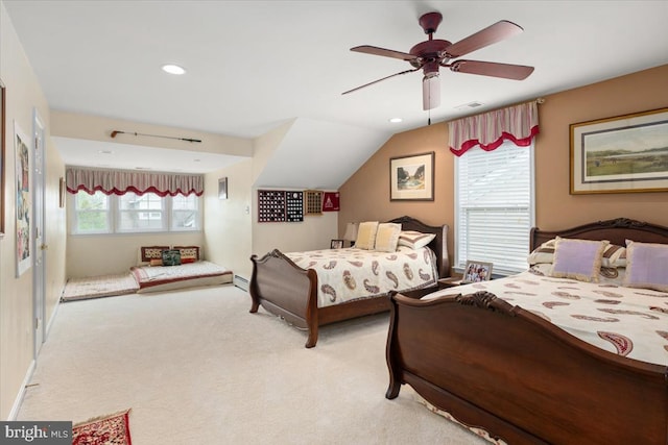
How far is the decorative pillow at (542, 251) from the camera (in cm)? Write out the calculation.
Endpoints: (527, 257), (553, 257)
Real size ≈ 24.6 cm
Size in pixels = 553 - 527 = 26 px
Focal length ≈ 340 px
Distance from the camera = focal length × real size / size in pixels = 340 × 24.6 / 26 = 321.7 cm
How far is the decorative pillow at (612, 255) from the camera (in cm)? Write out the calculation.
Endpoints: (613, 244), (613, 268)
Real size ≈ 19.7 cm
Size in pixels = 268 - 244 = 24 px
Distance from the camera = focal length × real size / size in pixels = 340 × 19.7 / 24 = 279.1 cm
